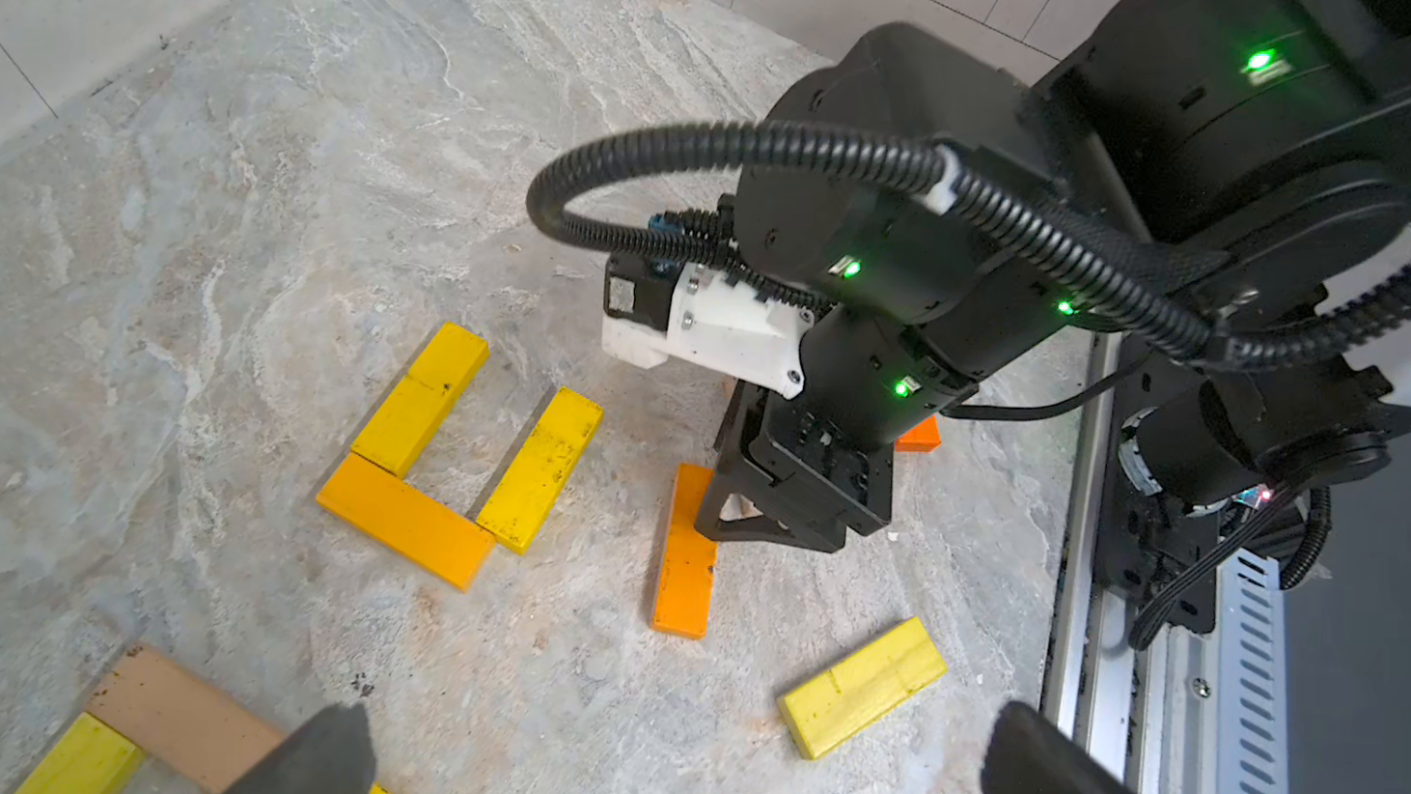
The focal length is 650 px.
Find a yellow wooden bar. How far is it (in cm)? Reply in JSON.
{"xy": [533, 483], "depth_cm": 35.2}
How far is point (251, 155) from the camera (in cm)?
44.0
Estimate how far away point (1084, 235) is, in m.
0.15
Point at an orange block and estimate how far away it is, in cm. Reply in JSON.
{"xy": [366, 495], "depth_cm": 33.7}
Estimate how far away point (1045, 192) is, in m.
0.16
